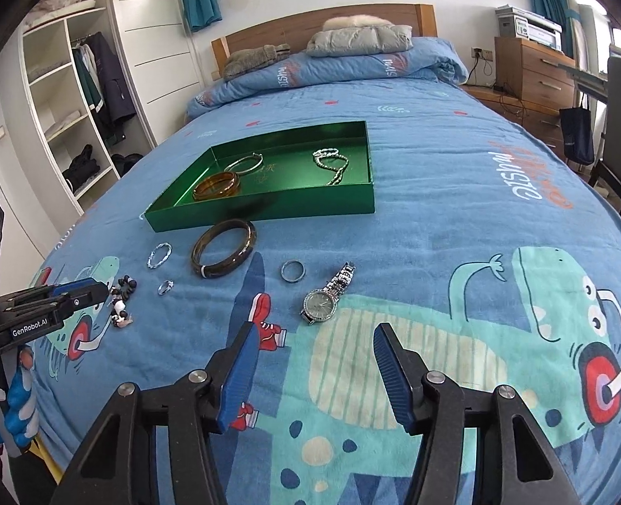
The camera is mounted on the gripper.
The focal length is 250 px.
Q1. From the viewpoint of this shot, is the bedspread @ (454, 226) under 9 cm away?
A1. no

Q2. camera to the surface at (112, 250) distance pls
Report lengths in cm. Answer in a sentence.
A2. It's about 33.2 cm away.

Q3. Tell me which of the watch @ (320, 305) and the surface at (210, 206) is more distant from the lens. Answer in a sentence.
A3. The surface at (210, 206) is farther.

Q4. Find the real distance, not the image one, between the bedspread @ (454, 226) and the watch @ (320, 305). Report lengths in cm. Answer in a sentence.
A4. They're about 14.7 cm apart.

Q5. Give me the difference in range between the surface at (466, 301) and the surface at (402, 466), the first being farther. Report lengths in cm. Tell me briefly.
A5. 6.0 cm.

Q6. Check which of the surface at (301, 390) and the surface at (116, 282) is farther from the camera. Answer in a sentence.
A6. The surface at (116, 282) is further.

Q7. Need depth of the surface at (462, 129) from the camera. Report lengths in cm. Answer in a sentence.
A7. I'd say 40.3 cm.

